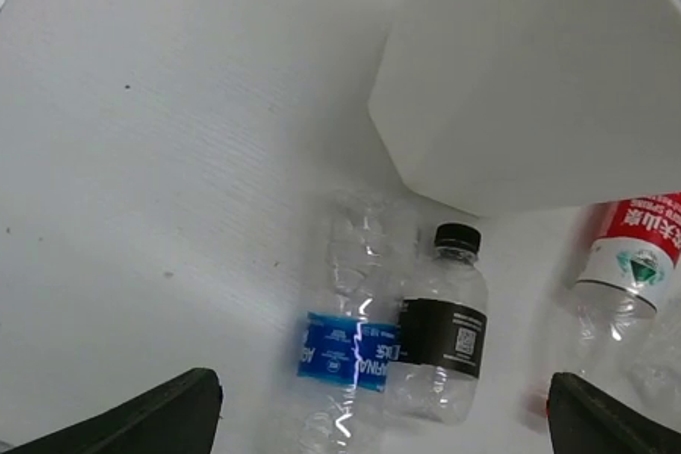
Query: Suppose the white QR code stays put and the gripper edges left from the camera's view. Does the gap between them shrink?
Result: no
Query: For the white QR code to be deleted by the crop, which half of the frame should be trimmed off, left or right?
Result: right
